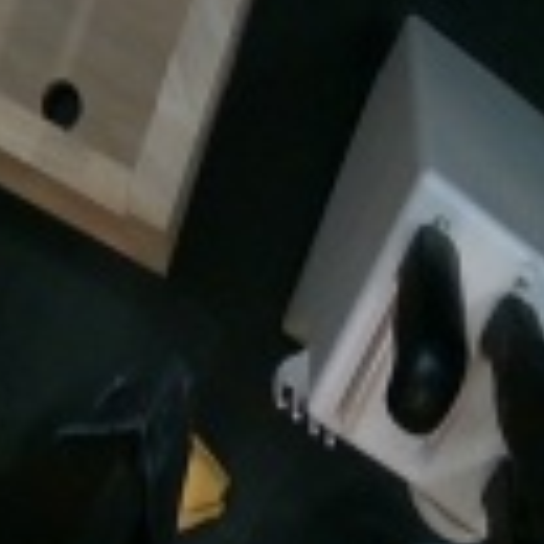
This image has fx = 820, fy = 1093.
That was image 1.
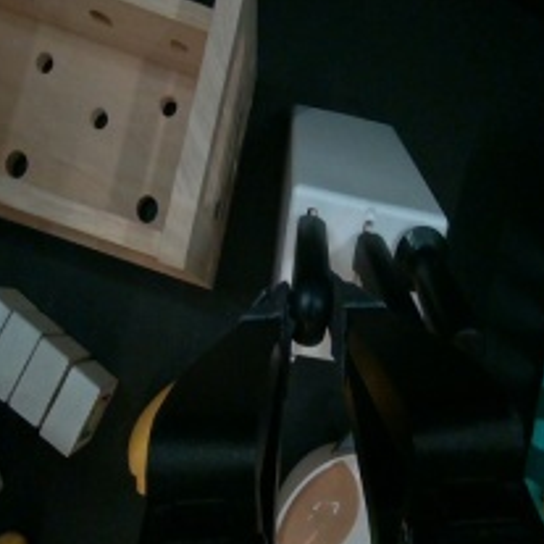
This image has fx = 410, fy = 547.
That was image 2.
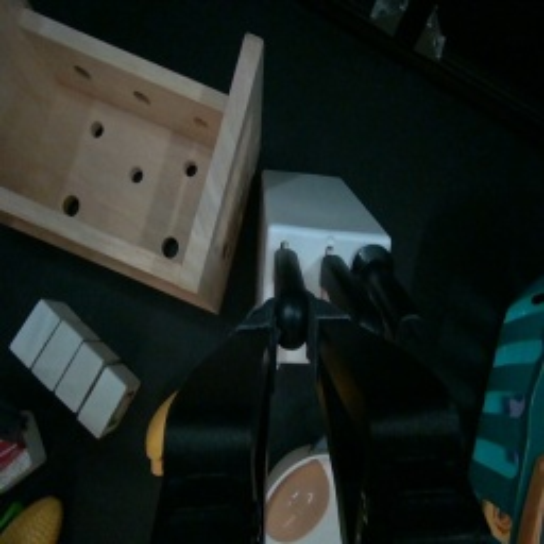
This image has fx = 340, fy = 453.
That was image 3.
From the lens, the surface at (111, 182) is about 307mm away.
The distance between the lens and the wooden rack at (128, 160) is 311mm.
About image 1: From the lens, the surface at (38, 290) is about 327mm away.
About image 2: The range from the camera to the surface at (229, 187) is 285mm.
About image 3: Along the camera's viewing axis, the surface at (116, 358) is 289mm out.
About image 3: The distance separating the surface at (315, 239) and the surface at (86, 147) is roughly 241mm.
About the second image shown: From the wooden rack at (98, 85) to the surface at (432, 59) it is 258mm.
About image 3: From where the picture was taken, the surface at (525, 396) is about 247mm away.
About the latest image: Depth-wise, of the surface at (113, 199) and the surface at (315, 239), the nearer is the surface at (315, 239).
